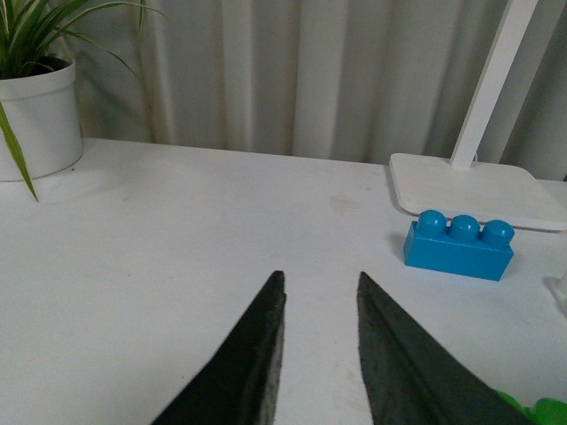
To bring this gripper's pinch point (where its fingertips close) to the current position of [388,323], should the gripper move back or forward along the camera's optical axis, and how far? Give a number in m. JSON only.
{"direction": "back", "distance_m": 0.026}

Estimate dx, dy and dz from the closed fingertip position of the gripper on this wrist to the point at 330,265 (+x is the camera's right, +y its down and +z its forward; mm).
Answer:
(39, 32, 271)

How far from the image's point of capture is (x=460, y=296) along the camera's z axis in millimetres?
344

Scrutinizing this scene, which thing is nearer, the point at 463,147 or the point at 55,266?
the point at 55,266

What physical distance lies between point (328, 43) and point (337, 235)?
310 mm

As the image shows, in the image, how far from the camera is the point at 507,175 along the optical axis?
0.538 metres

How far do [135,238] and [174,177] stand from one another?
14.6cm

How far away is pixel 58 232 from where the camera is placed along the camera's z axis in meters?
0.396

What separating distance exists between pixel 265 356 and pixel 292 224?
14.39 inches

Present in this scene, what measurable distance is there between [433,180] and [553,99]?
264 mm

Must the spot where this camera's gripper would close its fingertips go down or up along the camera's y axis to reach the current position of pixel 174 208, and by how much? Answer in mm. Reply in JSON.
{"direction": "up", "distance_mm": 30}

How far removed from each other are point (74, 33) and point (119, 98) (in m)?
0.123

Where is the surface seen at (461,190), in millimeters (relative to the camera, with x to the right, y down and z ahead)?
(247, -37, 487)

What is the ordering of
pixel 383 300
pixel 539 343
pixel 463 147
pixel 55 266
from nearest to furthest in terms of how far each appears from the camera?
pixel 383 300 → pixel 539 343 → pixel 55 266 → pixel 463 147

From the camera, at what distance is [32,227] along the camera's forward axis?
0.399m

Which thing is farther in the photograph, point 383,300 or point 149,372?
point 149,372

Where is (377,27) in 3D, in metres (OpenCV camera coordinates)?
(0.147, -0.295, 0.543)

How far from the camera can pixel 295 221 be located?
435 mm

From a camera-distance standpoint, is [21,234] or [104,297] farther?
[21,234]

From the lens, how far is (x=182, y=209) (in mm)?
447

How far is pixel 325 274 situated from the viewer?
361 mm

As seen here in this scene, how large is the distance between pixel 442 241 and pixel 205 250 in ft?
0.804

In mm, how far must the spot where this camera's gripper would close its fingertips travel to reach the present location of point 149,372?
220

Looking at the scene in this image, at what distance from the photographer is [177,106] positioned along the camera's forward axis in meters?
0.618

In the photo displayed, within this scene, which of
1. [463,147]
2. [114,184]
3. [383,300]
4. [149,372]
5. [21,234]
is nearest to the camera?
[383,300]

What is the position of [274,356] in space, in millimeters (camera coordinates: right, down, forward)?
(-2, 29, 75)

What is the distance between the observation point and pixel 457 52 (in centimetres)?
54.3
